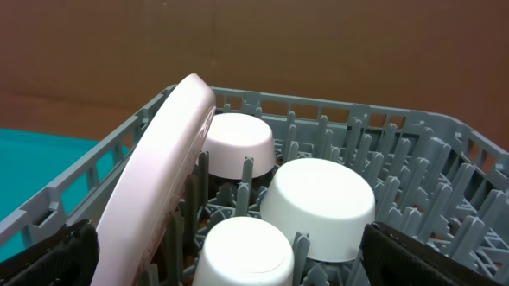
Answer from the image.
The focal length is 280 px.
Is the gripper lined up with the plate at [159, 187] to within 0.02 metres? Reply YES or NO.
NO

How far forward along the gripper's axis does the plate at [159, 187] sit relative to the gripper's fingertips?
0.043 metres

